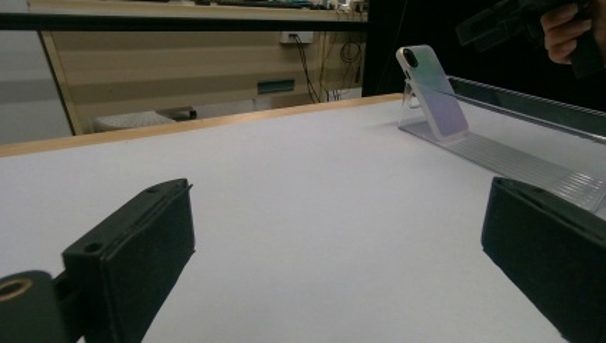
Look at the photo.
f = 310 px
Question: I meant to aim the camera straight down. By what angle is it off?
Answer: 61°

